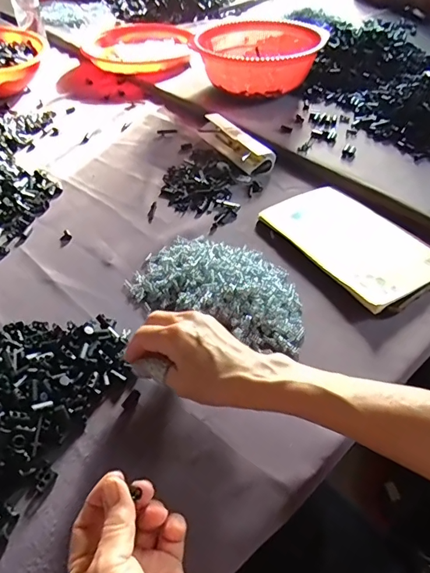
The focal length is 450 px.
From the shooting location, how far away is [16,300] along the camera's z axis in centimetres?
50.0

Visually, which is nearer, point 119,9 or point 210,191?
point 210,191

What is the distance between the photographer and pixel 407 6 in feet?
4.224

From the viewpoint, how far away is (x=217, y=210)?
2.020 ft

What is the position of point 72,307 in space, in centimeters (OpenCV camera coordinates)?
(-15.7, 2.3, 49.1)

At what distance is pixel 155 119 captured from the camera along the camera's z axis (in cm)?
82.2

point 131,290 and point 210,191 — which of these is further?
point 210,191

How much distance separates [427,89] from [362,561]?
2.317ft

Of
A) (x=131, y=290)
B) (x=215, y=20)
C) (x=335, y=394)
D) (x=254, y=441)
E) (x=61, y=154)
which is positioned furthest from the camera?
(x=215, y=20)

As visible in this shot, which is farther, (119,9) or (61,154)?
(119,9)

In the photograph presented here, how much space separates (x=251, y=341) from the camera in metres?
0.448

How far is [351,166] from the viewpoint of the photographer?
663 mm

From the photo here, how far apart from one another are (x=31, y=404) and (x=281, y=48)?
86.8 cm

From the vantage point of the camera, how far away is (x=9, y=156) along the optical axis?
72.7cm

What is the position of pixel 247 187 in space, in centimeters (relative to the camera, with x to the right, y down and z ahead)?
(4.8, -14.5, 65.3)

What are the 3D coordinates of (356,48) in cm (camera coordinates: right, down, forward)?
(28.5, -48.1, 90.0)

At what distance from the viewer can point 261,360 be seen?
1.167ft

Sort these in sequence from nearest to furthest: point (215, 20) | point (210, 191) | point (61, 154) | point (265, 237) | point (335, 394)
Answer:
1. point (335, 394)
2. point (265, 237)
3. point (210, 191)
4. point (61, 154)
5. point (215, 20)

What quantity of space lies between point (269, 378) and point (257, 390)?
0.013 metres

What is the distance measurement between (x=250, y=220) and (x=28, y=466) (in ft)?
1.281

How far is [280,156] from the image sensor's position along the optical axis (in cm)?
69.9

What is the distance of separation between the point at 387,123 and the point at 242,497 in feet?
2.089

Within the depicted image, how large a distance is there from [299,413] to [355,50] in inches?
32.57
